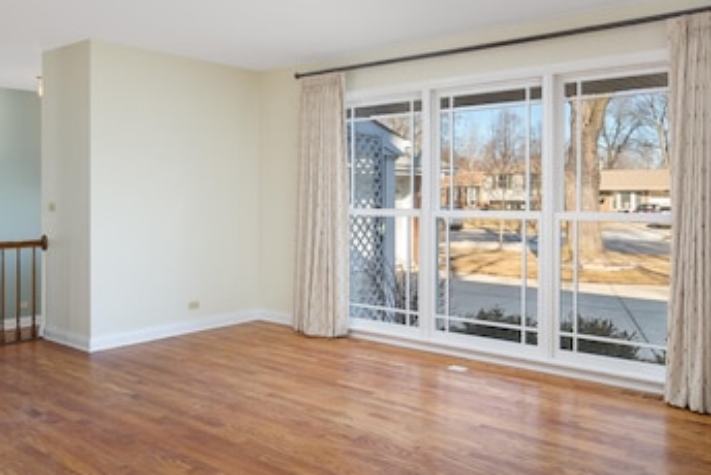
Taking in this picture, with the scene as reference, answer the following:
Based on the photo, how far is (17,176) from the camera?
7918mm

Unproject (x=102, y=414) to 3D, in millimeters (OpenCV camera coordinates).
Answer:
(-1447, 1019, 3721)

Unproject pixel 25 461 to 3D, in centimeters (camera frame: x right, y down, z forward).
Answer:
(-154, 105, 308)

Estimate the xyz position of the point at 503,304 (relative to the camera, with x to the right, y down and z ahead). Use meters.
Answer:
(1.18, 0.52, 4.68)

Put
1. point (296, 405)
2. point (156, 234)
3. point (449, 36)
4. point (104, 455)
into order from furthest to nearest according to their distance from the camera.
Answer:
point (156, 234) > point (449, 36) > point (296, 405) > point (104, 455)

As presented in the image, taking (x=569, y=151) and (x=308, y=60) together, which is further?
(x=308, y=60)

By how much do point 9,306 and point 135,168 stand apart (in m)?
3.36

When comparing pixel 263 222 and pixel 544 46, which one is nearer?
pixel 544 46

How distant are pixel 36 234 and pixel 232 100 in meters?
3.93

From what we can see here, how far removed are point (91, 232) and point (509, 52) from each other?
11.9 ft

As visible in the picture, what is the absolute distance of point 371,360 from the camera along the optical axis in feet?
15.7

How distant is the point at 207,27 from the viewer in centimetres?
467

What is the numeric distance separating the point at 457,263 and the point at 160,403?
2.44 meters

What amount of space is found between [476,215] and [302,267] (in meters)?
1.78

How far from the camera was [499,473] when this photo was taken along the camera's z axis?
8.99 feet

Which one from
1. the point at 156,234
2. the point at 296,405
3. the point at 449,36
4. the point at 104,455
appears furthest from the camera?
the point at 156,234

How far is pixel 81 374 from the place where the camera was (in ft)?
15.0

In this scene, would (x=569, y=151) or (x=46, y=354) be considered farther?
(x=46, y=354)

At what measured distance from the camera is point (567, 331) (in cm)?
428

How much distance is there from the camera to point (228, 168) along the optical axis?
613 cm

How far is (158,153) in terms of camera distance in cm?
558

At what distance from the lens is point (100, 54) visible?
5.16 meters

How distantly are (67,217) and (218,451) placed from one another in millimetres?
3173
